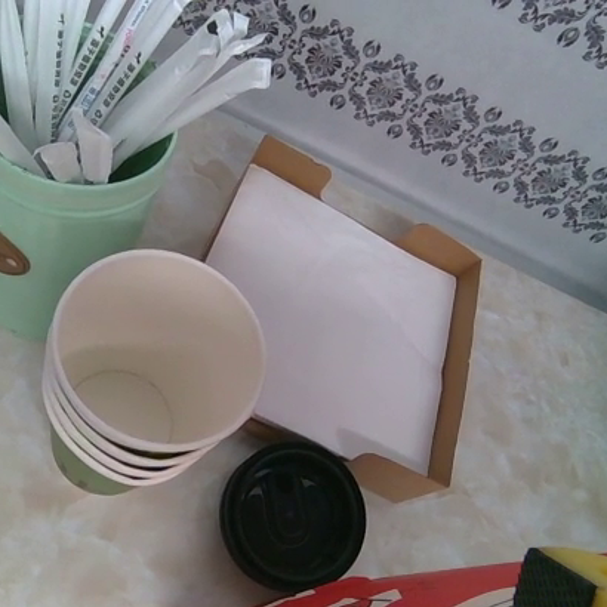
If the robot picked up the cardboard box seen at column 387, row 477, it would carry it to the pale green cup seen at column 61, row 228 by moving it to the left in the frame.
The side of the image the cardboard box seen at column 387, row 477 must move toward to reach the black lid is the left.
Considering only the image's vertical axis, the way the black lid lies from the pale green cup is down.
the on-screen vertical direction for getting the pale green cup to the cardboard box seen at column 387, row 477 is down
